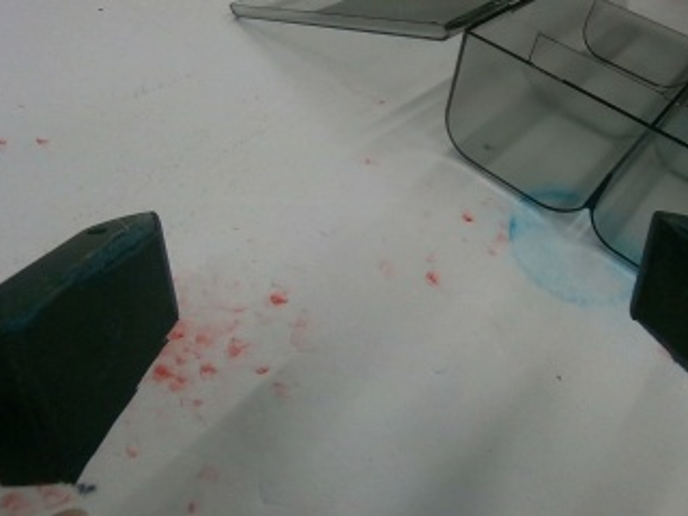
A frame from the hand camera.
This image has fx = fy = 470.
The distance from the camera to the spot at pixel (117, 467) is 4 in.
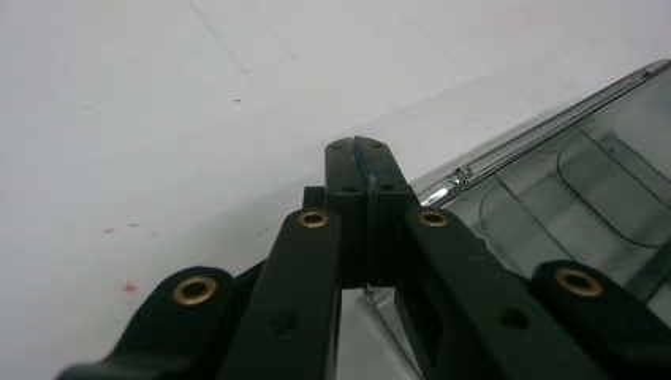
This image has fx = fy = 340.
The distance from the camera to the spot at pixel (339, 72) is 7 in.
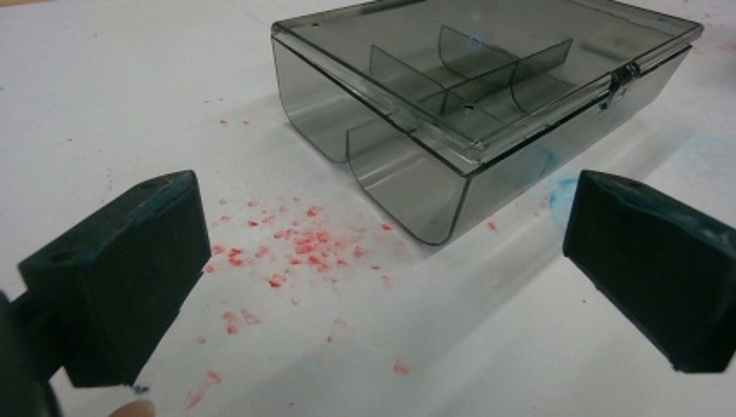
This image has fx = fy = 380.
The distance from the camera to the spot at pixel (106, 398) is 4 in.
